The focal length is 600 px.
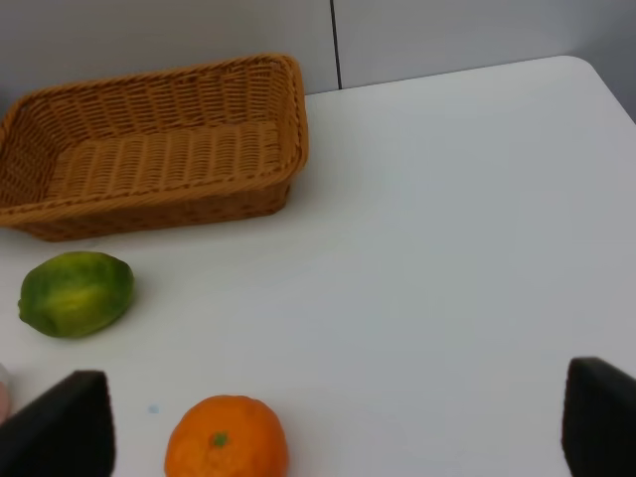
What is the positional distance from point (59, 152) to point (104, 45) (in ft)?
0.391

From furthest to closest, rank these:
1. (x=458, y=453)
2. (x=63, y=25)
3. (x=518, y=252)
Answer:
(x=63, y=25) > (x=518, y=252) > (x=458, y=453)

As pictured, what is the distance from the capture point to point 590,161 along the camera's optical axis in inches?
21.15

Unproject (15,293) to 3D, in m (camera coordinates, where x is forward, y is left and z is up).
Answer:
(0.512, 0.255, -0.043)

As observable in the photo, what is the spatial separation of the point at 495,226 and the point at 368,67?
24.5cm

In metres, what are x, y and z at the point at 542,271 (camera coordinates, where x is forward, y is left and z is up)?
(0.460, -0.172, -0.022)

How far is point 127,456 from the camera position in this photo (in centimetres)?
40.0

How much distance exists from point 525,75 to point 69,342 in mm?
515

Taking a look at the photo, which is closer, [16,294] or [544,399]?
[544,399]

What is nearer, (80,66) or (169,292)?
(169,292)

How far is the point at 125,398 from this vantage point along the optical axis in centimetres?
42.9

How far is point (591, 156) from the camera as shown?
21.30 inches

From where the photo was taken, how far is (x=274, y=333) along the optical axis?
0.452 m

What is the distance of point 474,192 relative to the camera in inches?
20.81

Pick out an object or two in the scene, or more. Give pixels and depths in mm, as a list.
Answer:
- tan basket [150,213]: 509 mm

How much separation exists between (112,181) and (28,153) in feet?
0.268

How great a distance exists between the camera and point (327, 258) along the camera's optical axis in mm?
497

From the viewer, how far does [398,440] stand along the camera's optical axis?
15.10 inches
